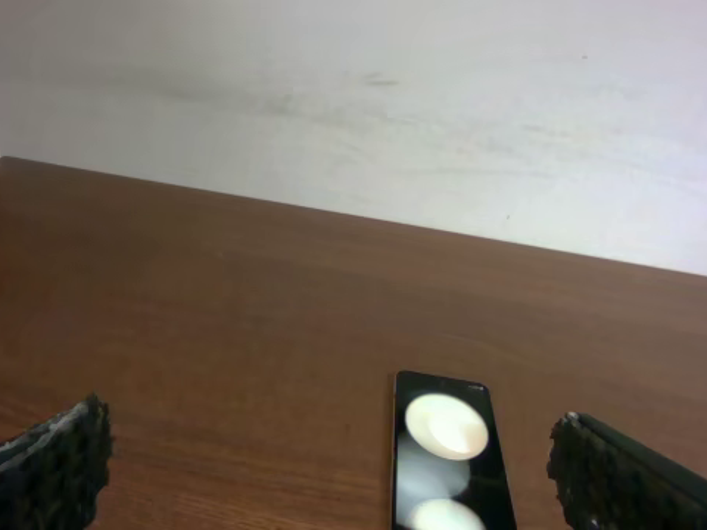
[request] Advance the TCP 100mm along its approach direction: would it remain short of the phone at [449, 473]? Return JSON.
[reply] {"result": true}
